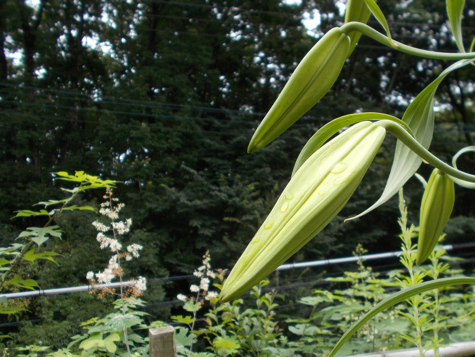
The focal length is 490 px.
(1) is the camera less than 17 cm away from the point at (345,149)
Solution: No.
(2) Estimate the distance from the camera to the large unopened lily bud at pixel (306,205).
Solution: Around 24.8 cm.
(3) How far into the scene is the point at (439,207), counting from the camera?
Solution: Around 37.9 cm.
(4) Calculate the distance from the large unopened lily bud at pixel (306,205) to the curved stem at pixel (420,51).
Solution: Around 14.2 cm.
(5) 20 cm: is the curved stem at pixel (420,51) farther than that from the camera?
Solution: Yes.
